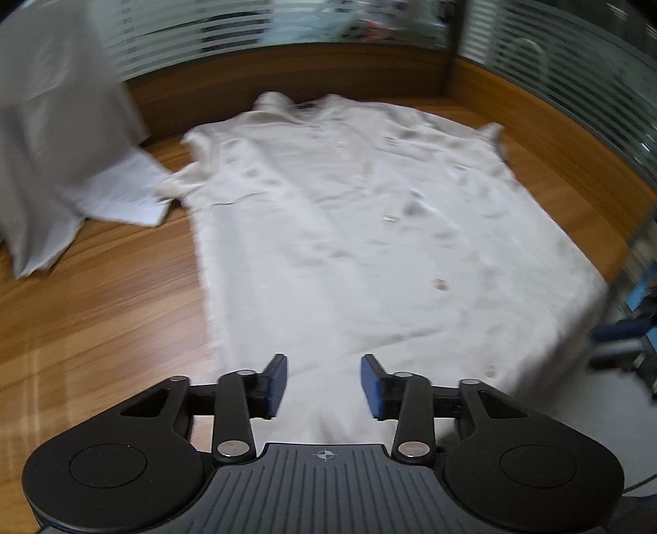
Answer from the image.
Pick the farther one: the wooden table at (102,296) or the spot at pixel (386,401).
wooden table at (102,296)
Pick the farther one: the spot at pixel (124,266) or the spot at pixel (387,410).
spot at pixel (124,266)
Pick the farther one: the spot at pixel (208,380) or the shirt at (349,230).
shirt at (349,230)
Pick the farther one: the spot at pixel (403,69) or the spot at pixel (322,357).
spot at pixel (403,69)
dist the shirt at (349,230) to the spot at pixel (208,380) in inches?
8.0
I'm wondering how far the spot at pixel (403,69) is from the wooden table at (102,296). Answer in inches.
26.4
For this image, determine the depth of the spot at pixel (189,197). Answer in inches.
12.8
